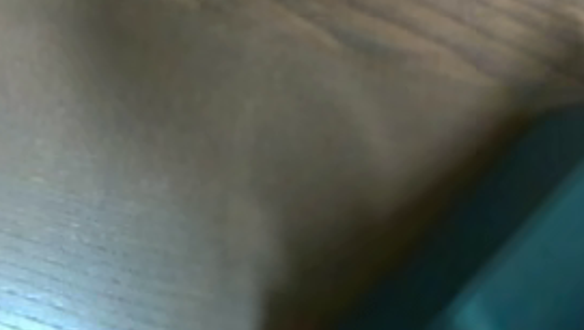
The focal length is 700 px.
Input: Camera distance of the surface at <147, 216> in cm? Round it. Reply in plain English.
Output: About 32 cm.
Input: From the surface at <20, 111>, how far is the surface at <393, 9> in cm? Round it. Reply in plain English.
Output: I'd say 19 cm.
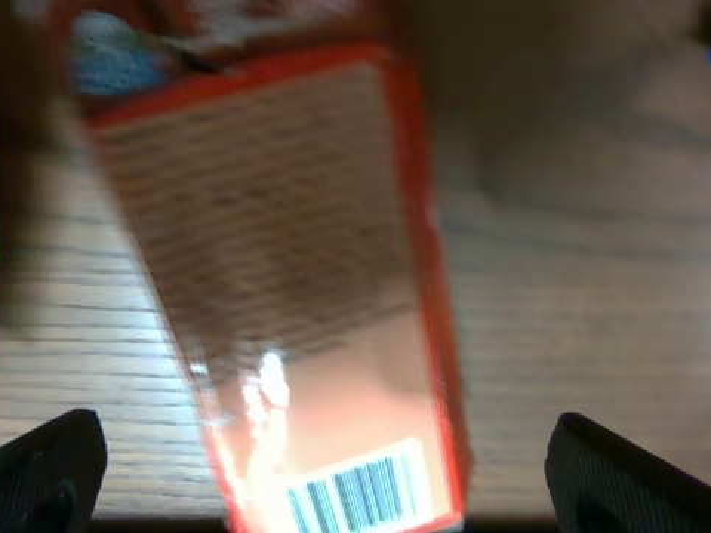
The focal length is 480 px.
Input: Camera distance of the surface at <264, 283> in cm? Round it. Reply in plain English.
Output: About 9 cm.
Input: From the surface at <317, 287>, how far is the surface at <520, 441> in cm? Round it. Reply in plain English.
Output: I'd say 12 cm.
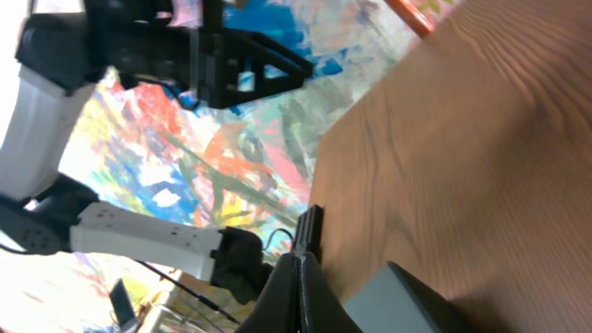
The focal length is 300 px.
Input: Camera distance of the surface at <374, 254> in cm? Round it. Reply in plain English.
Output: About 42 cm.
Input: From the surface at <290, 133>, how far is the surface at <253, 218> in cm? Round it. Reply in plain English.
Output: I'd say 53 cm.
